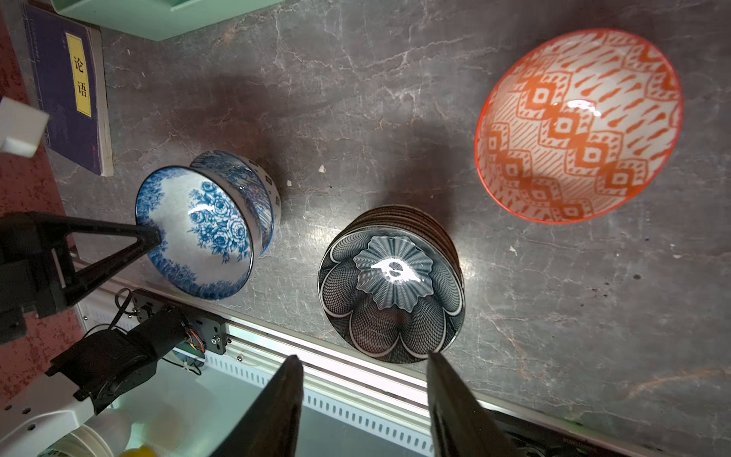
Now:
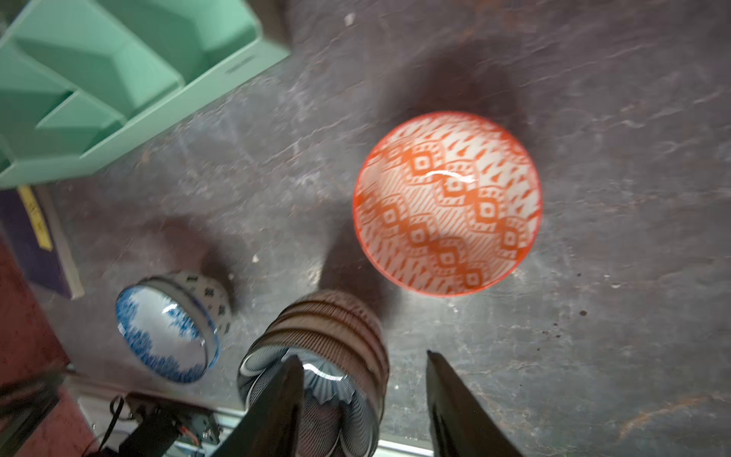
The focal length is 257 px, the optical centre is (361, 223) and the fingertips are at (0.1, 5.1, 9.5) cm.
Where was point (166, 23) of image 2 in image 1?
out of view
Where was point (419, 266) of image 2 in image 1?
[513, 195]
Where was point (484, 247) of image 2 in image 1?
[581, 188]
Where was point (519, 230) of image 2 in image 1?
[635, 169]
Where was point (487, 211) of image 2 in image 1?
[591, 157]
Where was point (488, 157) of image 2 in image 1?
[617, 99]
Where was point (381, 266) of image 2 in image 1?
[484, 184]
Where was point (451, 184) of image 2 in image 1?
[560, 125]
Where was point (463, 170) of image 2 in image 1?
[580, 111]
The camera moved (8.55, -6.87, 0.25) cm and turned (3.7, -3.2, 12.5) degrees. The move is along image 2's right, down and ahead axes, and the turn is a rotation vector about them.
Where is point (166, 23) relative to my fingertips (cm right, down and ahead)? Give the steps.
Same point in image 1: out of view, so can't triangulate
Depth ≈ 20.0 cm
Right of the camera ≈ -15.3 cm
Down from the camera ≈ -14.6 cm
From the fingertips = (right, down, depth) - fingertips = (-15.3, -14.6, 20.0) - (0.1, 5.1, 9.5) = (-15.4, -19.7, 10.5) cm
Between the fingers? no
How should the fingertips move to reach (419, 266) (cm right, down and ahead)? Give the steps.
Same point in image 1: (513, 195)
Lens distortion: small
With the camera's turn undone = (513, 195) rotated by (-3.7, 3.2, -12.5) degrees = (523, 176)
Disparity in x = 523 - 419 = 104 px
Pixels from centre = 523 - 361 = 162 px
Depth = (focal length * move right - pixels from centre * move ahead) / disparity = (257 * 8.55 - 162 * 0.25) / 104 = (2197.35 - 40.5) / 104 = 2156.85 / 104 = 20.7 cm
Right of the camera ≈ 4.7 cm
Down from the camera ≈ 3.2 cm
From the fingertips = (right, down, depth) - fingertips = (4.7, 3.2, 20.7) - (0.1, 5.1, 9.5) = (4.6, -1.9, 11.2) cm
Between the fingers? no
